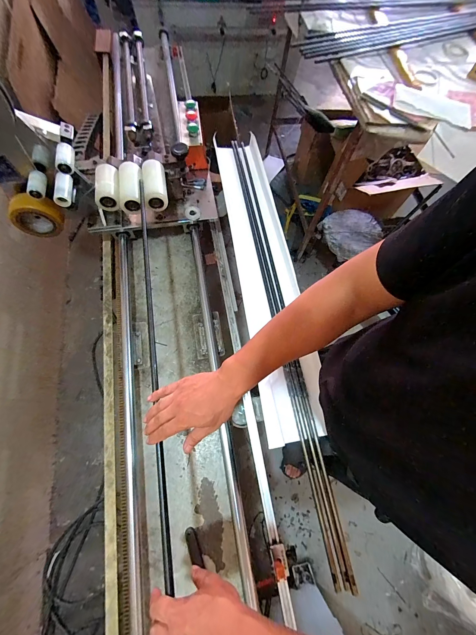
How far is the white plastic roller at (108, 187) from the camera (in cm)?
67.2
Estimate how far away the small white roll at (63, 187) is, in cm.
60.9
